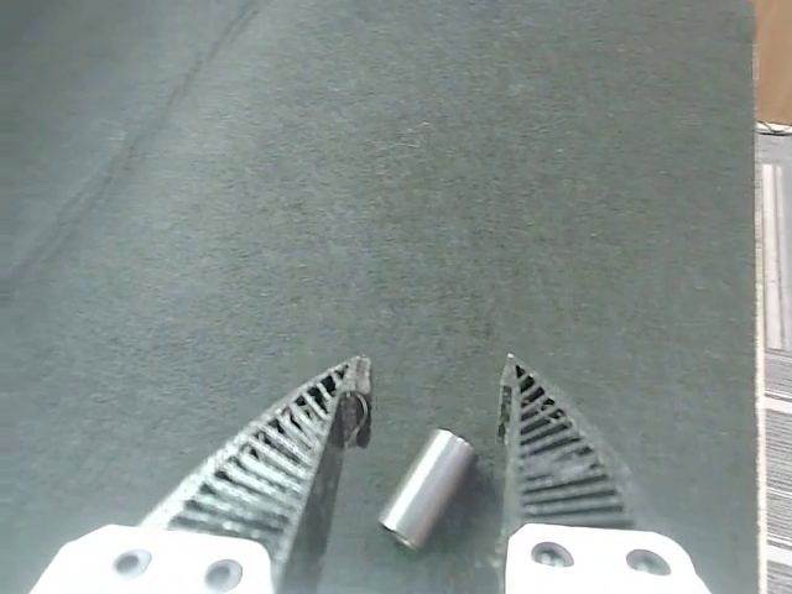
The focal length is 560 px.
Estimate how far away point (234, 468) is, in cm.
9.6
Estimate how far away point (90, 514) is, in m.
0.18
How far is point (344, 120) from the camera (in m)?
0.28
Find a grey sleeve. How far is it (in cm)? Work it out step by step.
Location: (430, 486)
Edge pixels: (397, 538), (461, 437)
Size in the image = √((461 − 397)² + (538 − 437)²) = 120 px
Real size ≈ 3.4 cm
Depth = focal length × real size / size in the image = 560 × 3.4 / 120 = 15.9 cm
